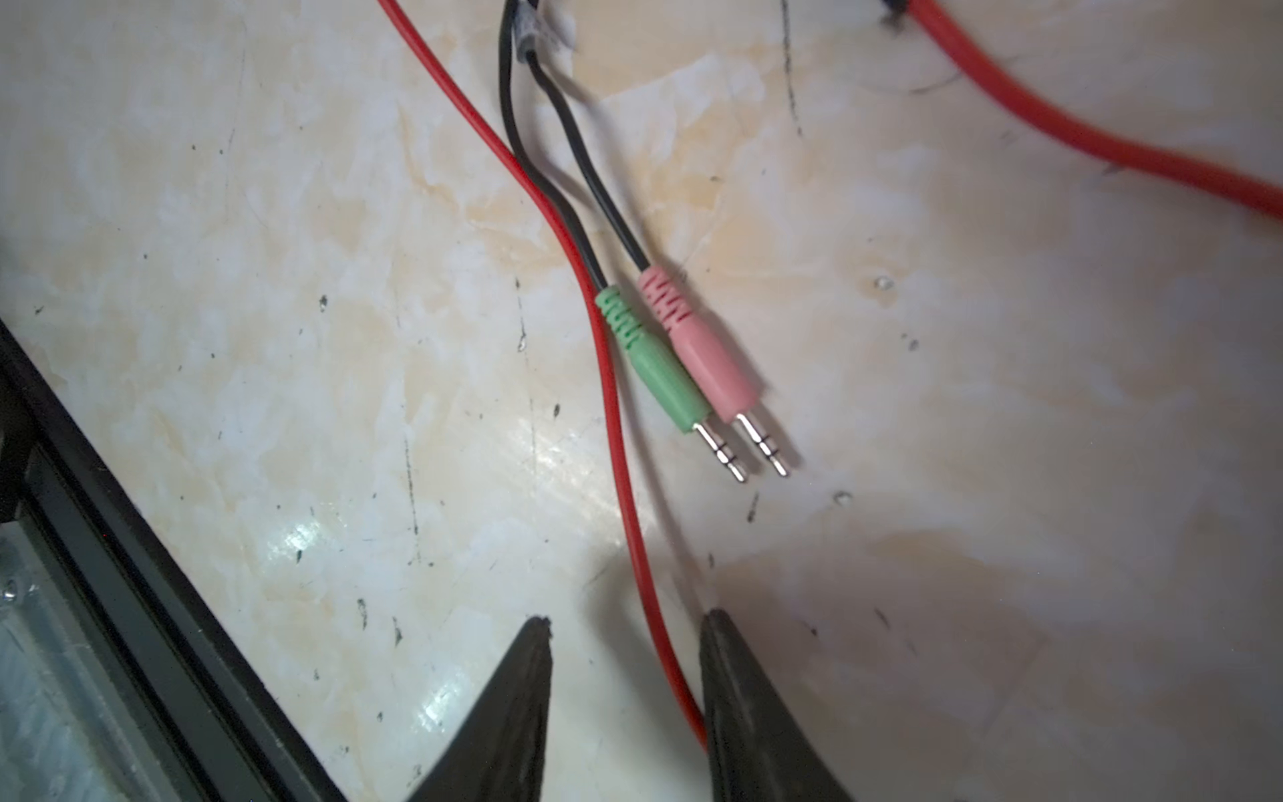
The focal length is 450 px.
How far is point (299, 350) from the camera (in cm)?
14.7
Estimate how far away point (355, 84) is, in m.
0.14
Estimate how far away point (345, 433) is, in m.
0.14
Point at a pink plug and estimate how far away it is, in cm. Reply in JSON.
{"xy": [719, 377], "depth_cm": 9.3}
